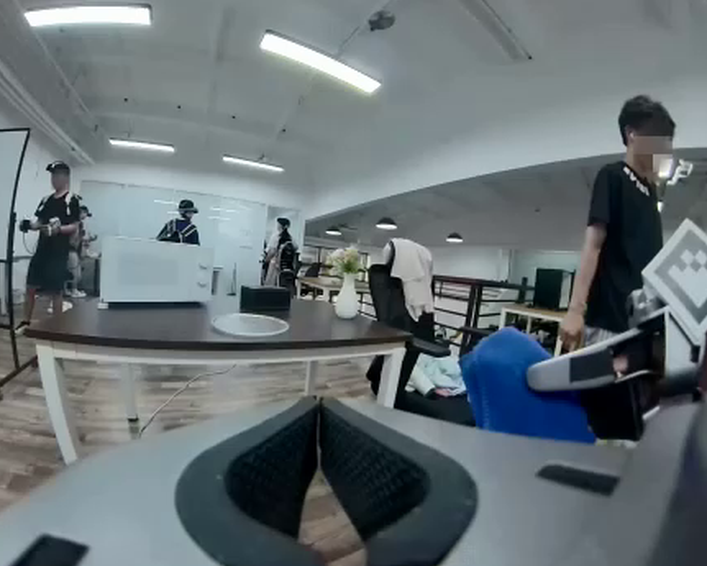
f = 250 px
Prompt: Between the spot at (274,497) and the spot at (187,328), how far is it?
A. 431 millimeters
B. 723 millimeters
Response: B.

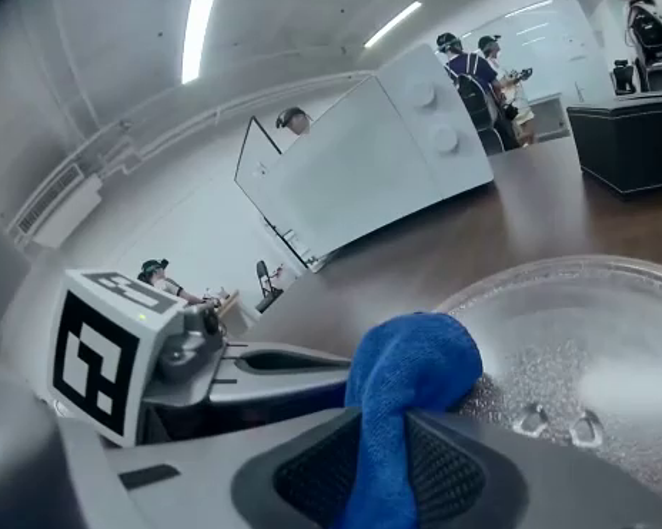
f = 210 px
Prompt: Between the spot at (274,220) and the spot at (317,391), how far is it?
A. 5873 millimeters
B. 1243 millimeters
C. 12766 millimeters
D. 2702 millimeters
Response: D.

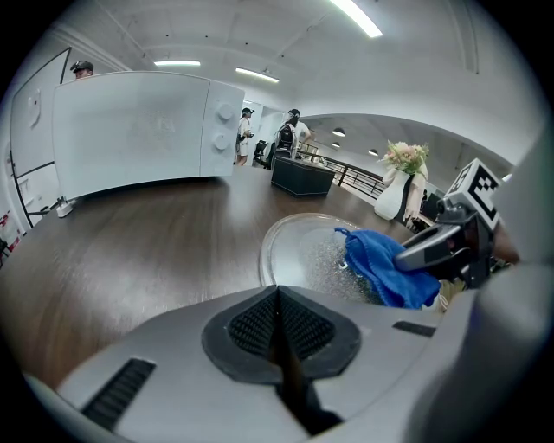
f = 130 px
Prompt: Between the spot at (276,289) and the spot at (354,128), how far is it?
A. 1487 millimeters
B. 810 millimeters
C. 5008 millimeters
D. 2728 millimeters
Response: C.

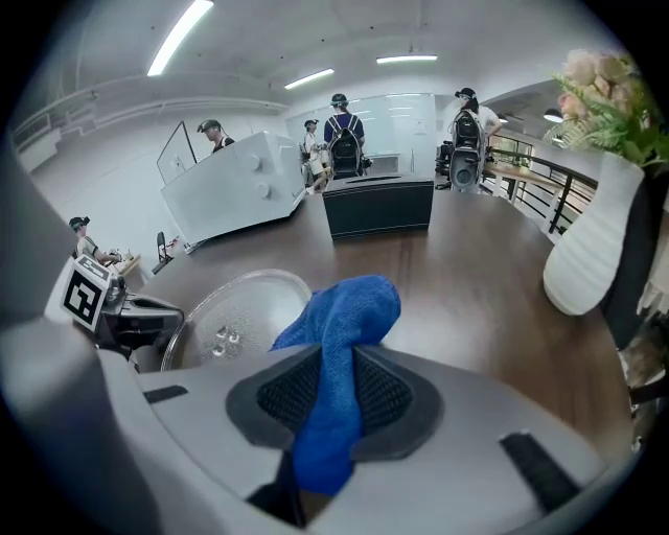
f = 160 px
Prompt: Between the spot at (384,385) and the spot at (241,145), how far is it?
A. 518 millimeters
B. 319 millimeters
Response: A.

